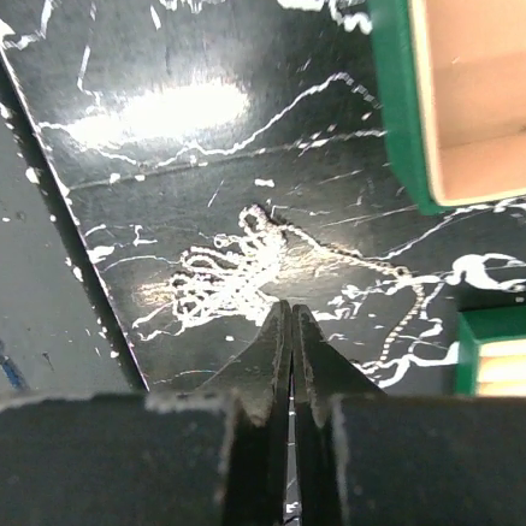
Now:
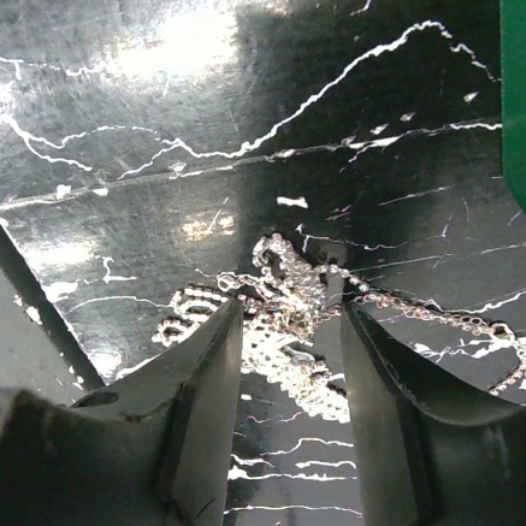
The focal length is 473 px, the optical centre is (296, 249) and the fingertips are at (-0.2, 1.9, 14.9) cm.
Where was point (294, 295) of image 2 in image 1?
[265, 249]
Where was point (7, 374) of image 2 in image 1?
[47, 327]
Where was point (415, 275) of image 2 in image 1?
[344, 232]
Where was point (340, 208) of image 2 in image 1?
[293, 187]
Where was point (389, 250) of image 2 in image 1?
[325, 215]
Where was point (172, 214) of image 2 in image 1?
[186, 193]
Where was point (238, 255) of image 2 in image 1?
[229, 221]
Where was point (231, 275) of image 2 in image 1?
[223, 236]
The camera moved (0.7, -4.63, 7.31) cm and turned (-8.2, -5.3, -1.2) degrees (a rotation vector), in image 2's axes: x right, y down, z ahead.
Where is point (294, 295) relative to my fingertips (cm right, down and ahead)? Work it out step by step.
Match in image 1: (265, 249)
Lens distortion: small
With the camera's turn undone = (265, 249) rotated by (8.2, 5.3, 1.2) degrees = (310, 181)
Shift in y = 181 - 295 = -114 px
Pixels from centre = 181 - 249 = -68 px
Depth = (focal length * move down - pixels from centre * move ahead) / shift = (473 * (-4.63) - (-68) * 7.31) / (-114) = (-2189.99 - (-497.08)) / (-114) = -1692.91 / (-114) = 14.9 cm
Right of the camera = (x - centre x) * depth / focal length = (294 - 296) * 14.9 / 473 = -0.1 cm
Down from the camera = (y - centre y) * depth / focal length = (295 - 249) * 14.9 / 473 = 1.4 cm
From the fingertips = (right, down, depth) - fingertips = (-0.1, 1.4, 14.9) - (-0.2, 1.9, 14.9) = (0.1, -0.5, 0.0) cm
Between the fingers? yes
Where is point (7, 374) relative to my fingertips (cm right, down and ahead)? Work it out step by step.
Match in image 1: (47, 327)
Lens distortion: small
With the camera's turn undone = (47, 327) rotated by (8.2, 5.3, 1.2) degrees = (102, 252)
Shift in y = 252 - 374 = -122 px
Pixels from centre = 252 - 249 = 3 px
Depth = (focal length * move down - pixels from centre * move ahead) / shift = (473 * (-4.63) - 3 * 7.31) / (-122) = (-2189.99 - 21.93) / (-122) = -2211.92 / (-122) = 18.1 cm
Right of the camera: about -11.2 cm
Down from the camera: about 4.9 cm
From the fingertips = (right, down, depth) - fingertips = (-11.2, 4.9, 18.1) - (-0.2, 1.9, 14.9) = (-11.0, 3.0, 3.2) cm
Between the fingers? no
